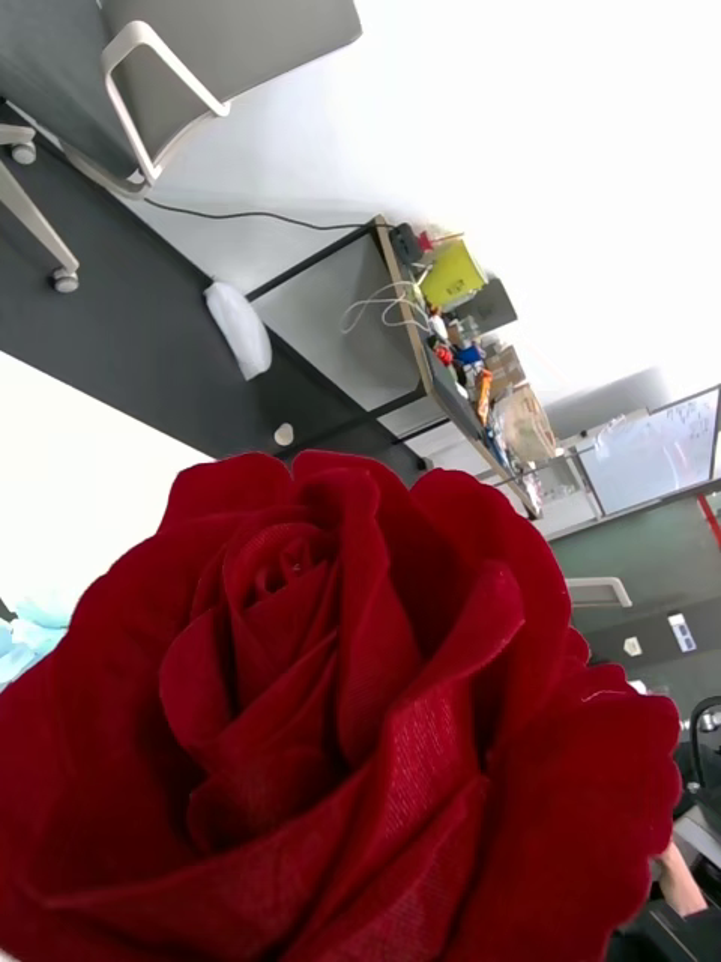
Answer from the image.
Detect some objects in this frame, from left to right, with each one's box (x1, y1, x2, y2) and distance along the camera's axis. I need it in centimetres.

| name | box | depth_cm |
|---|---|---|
| gray office chair | [0, 0, 360, 289] | 107.6 |
| white plastic bag | [204, 281, 272, 380] | 224.9 |
| yellow box | [421, 240, 485, 310] | 228.5 |
| cardboard box | [487, 347, 526, 400] | 287.6 |
| whiteboard | [580, 389, 719, 514] | 421.7 |

